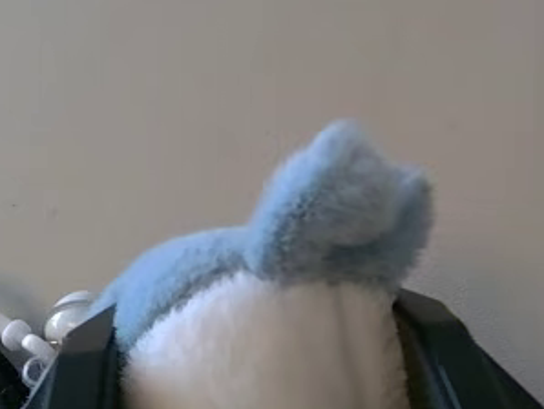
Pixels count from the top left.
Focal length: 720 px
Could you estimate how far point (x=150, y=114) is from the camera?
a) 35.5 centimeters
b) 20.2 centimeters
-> b)
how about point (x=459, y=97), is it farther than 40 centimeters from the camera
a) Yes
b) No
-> b)
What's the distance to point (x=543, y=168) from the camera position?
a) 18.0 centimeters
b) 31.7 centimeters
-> a)
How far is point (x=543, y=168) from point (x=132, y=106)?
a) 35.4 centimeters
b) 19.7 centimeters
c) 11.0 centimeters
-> c)
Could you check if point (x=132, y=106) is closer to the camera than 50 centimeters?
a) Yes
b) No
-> a)
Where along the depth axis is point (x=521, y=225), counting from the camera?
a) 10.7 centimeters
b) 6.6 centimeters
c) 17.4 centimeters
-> c)
